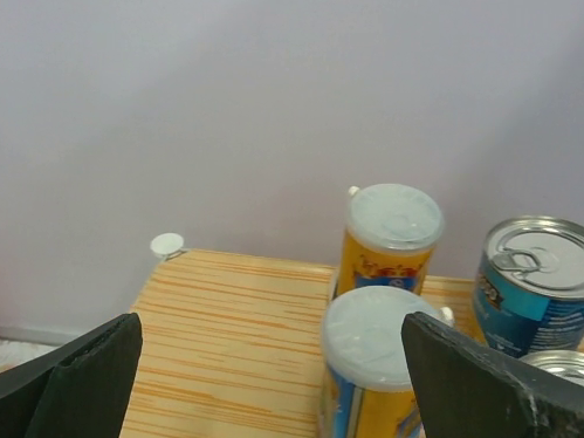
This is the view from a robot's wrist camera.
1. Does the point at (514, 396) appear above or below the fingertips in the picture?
Below
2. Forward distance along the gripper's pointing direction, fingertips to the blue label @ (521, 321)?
92 mm
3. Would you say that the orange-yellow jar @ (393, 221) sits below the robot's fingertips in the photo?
No
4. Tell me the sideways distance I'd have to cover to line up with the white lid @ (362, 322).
Right: 47 mm
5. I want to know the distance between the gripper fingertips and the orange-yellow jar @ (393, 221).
185 mm
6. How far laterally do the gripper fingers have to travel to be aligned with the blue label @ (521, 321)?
Right: 173 mm
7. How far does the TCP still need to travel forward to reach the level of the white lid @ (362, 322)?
50 mm
